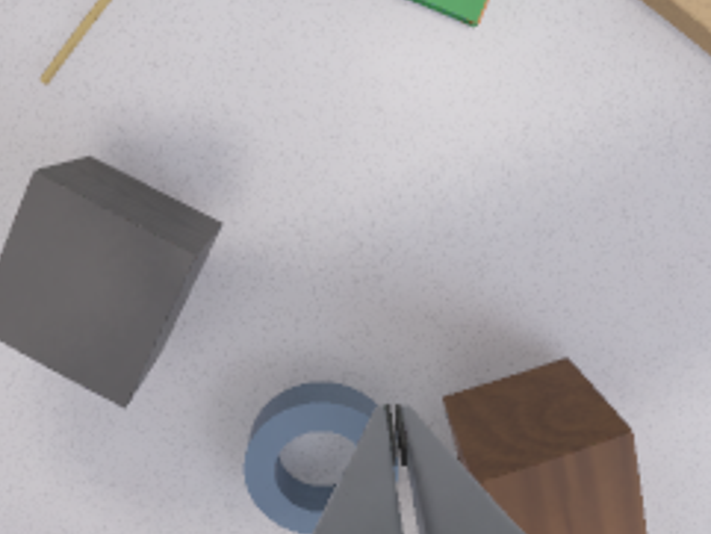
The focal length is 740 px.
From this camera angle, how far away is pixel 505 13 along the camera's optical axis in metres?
0.233

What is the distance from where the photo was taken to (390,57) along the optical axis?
235 millimetres

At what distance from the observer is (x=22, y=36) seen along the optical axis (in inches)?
8.99

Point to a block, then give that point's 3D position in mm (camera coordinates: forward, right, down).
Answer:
(562, 476), at (201, 59, 60)

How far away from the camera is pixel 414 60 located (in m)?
0.236
